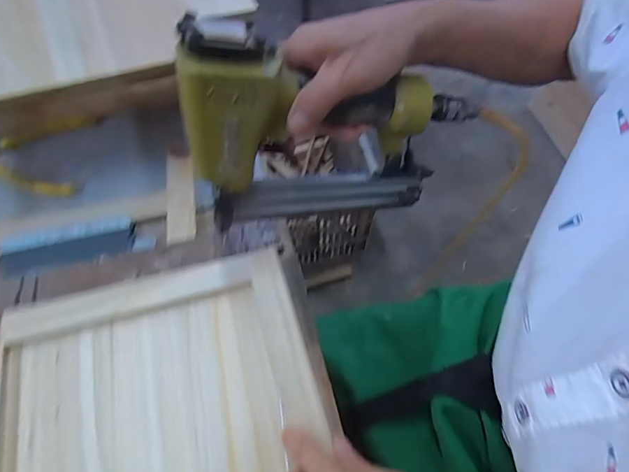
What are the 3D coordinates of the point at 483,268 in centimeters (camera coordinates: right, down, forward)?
(52.3, 9.9, 116.5)

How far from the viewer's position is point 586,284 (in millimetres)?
212

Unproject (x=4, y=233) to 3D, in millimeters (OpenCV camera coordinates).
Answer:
(-299, -3, 402)

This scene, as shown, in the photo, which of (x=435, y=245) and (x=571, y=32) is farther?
(x=435, y=245)

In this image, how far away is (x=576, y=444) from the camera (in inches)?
7.80

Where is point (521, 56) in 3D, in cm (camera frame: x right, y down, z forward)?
(18.3, -15.8, 32.6)

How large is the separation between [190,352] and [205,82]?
23.0 centimetres

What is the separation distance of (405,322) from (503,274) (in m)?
0.835

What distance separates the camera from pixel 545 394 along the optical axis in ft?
0.723

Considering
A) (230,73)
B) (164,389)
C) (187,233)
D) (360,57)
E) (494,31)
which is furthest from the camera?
(187,233)

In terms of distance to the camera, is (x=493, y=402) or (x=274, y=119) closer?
(x=274, y=119)

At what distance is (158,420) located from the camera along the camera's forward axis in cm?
33.1

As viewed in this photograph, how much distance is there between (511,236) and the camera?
1182 mm

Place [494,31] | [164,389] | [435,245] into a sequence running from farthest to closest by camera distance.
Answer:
[435,245]
[164,389]
[494,31]

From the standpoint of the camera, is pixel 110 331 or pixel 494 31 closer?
pixel 494 31

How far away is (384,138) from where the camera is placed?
0.329 meters

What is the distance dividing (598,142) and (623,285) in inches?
3.87

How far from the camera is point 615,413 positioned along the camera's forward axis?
18.2 cm

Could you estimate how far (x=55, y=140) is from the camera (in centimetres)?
45.1

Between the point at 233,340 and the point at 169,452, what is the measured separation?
9.4cm

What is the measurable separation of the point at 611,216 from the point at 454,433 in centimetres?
23.2

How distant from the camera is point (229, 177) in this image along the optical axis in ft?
0.962

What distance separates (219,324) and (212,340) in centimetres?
1.5
